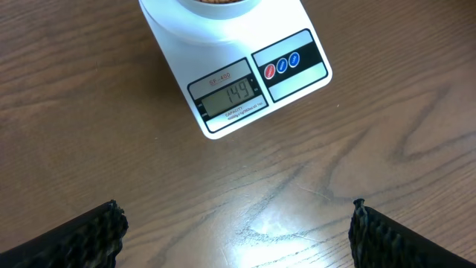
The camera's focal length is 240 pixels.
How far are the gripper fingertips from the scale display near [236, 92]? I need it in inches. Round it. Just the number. 7
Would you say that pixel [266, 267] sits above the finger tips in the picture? no
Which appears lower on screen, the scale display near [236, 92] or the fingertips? the fingertips
